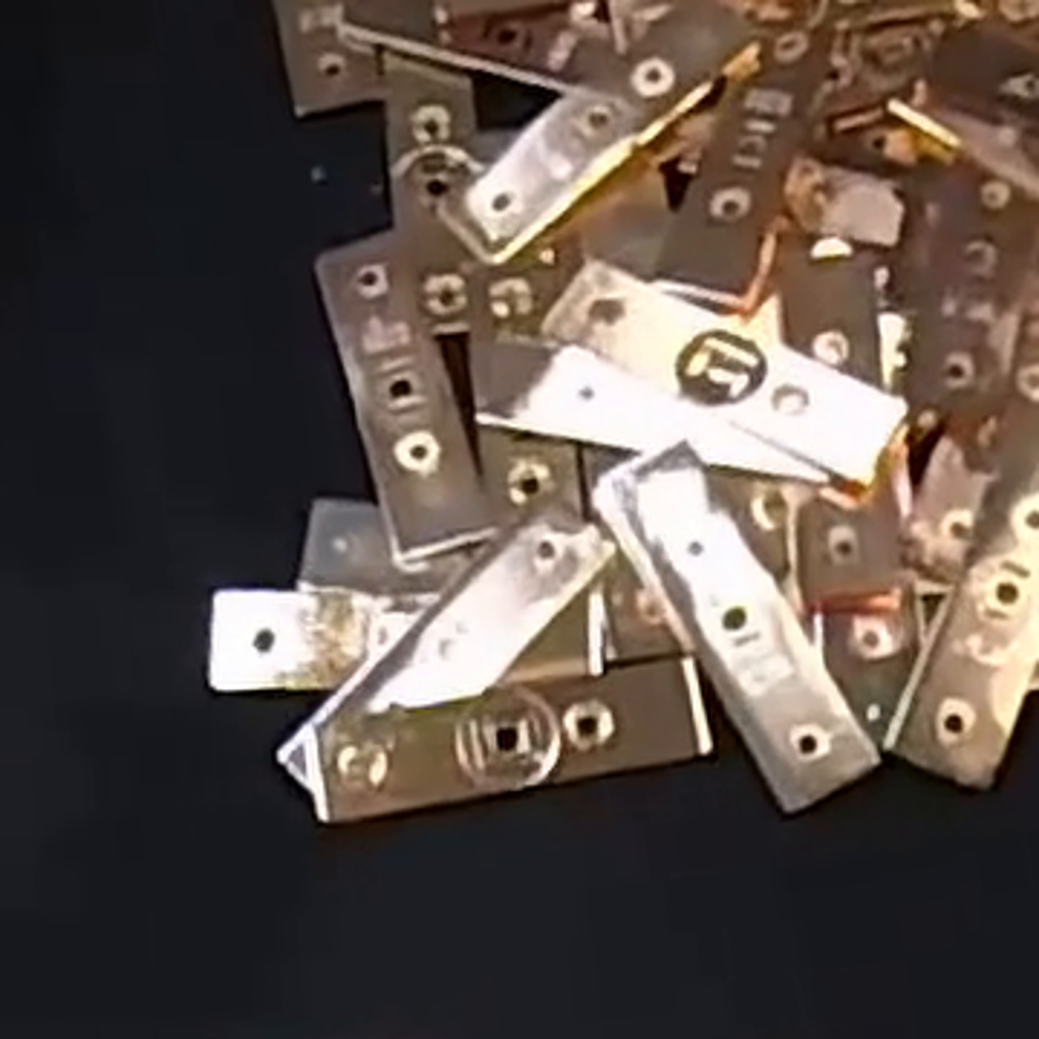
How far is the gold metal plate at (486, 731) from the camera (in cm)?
30.0
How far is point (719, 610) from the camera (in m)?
0.302
